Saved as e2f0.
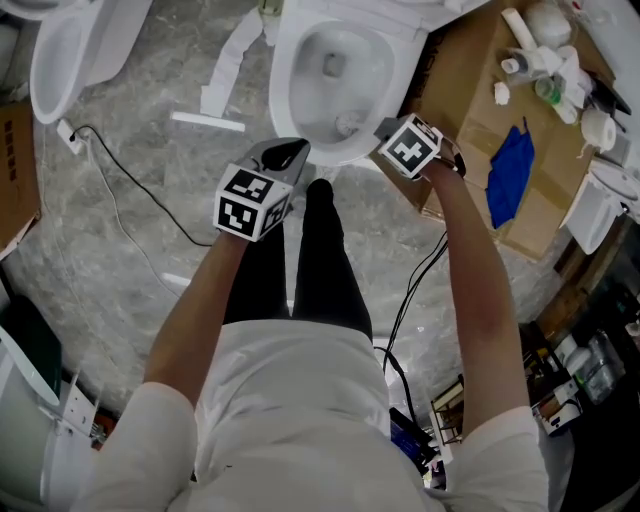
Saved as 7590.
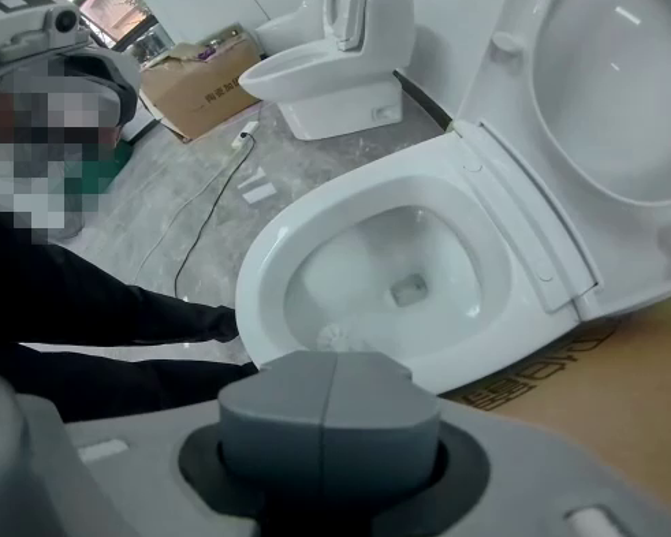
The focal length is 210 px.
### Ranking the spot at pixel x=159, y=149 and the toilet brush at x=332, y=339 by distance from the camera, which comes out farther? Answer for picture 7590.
The spot at pixel x=159, y=149.

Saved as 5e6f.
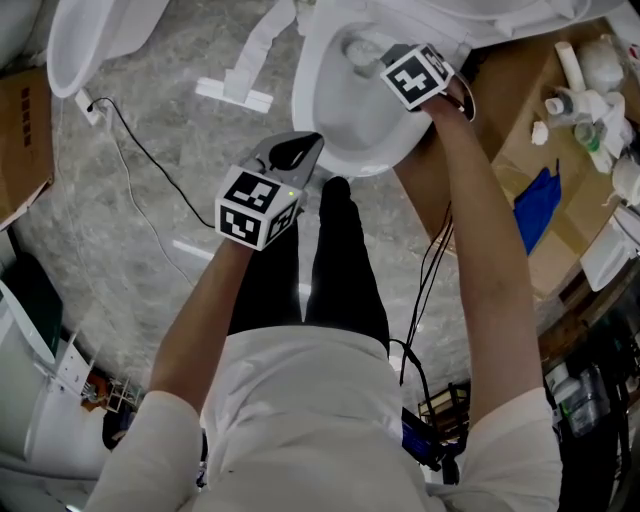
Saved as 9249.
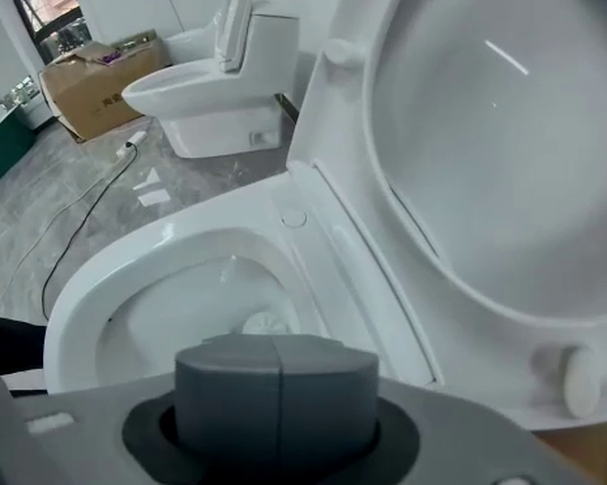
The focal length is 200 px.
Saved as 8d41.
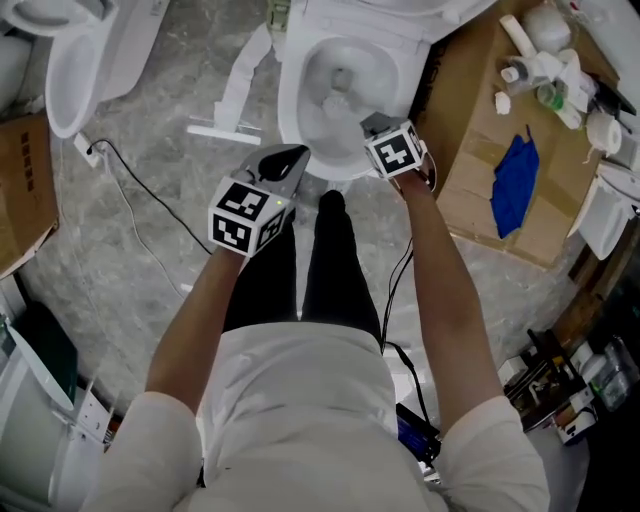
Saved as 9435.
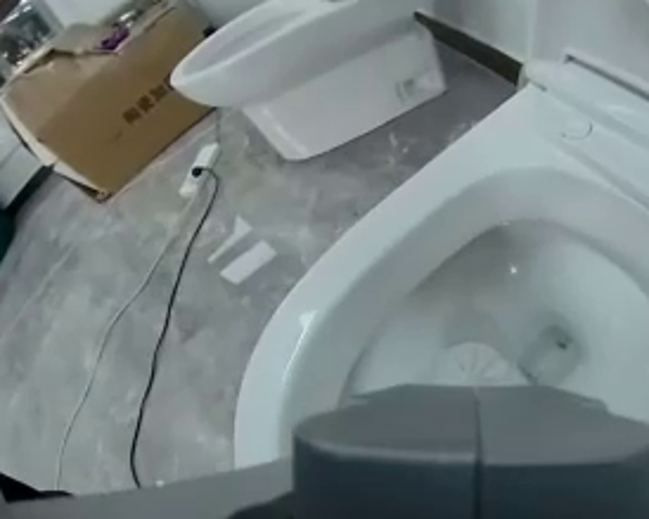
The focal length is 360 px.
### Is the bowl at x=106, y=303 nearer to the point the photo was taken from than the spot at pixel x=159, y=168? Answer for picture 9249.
Yes.

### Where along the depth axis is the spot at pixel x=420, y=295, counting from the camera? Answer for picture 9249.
17 centimetres.

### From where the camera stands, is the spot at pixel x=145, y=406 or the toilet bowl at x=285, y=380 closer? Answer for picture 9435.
The toilet bowl at x=285, y=380.

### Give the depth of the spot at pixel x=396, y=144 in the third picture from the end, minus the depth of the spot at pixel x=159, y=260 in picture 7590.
-82 centimetres.

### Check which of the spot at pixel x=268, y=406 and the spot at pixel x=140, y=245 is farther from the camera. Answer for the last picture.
The spot at pixel x=140, y=245.

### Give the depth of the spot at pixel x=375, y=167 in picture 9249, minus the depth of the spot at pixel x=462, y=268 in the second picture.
-22 centimetres.

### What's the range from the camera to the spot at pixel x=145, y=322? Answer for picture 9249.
29 centimetres.

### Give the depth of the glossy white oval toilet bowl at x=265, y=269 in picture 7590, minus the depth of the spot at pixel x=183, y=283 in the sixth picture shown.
-85 centimetres.

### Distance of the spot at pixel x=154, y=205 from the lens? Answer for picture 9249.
74 centimetres.

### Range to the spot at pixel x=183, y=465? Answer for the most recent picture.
85 centimetres.

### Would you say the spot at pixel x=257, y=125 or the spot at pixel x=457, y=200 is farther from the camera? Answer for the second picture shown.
The spot at pixel x=257, y=125.

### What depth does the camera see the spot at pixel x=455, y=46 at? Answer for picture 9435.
113 centimetres.

